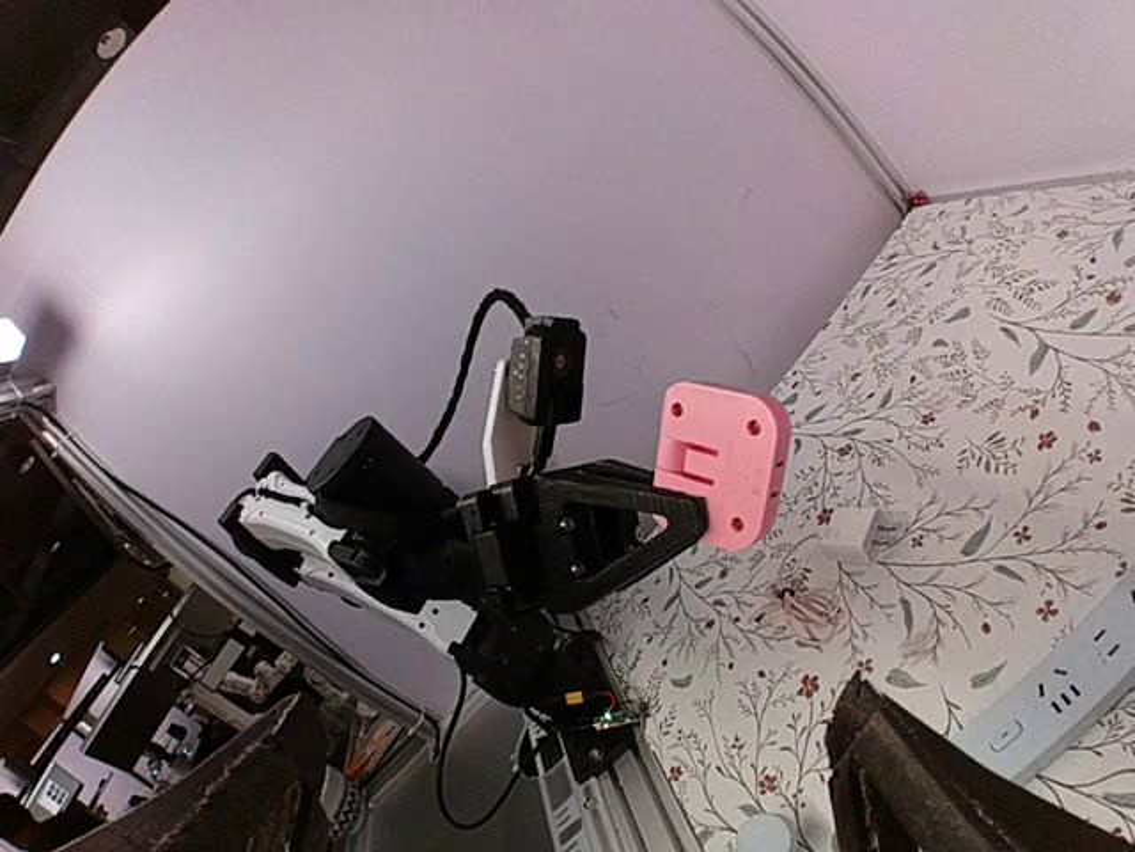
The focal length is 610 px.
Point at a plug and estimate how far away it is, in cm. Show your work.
Position in the image: (722, 462)
Opposite edges: (707, 544), (732, 391)
Apparent size = sqrt((732 - 707)^2 + (544 - 391)^2) = 155 px
True size: about 6.5 cm
Depth = focal length * true size / apparent size = 610 * 6.5 / 155 = 25.6 cm
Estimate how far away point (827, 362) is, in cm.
65.7
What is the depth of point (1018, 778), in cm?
21.1
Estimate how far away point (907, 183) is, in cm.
74.1
